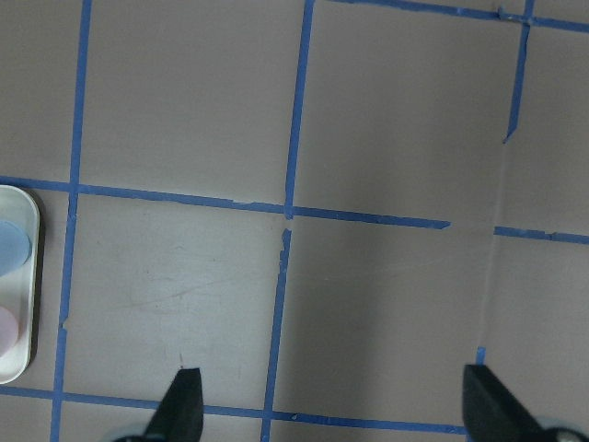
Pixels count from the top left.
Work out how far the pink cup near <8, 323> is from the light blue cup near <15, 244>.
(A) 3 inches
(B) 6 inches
A

